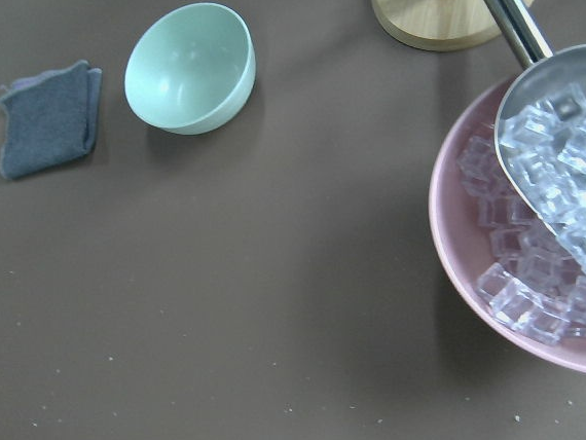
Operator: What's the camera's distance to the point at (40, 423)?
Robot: 46.2 cm
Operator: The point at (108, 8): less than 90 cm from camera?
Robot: Yes
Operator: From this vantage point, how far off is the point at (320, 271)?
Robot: 41.4 cm
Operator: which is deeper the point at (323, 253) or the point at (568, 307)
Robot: The point at (323, 253)
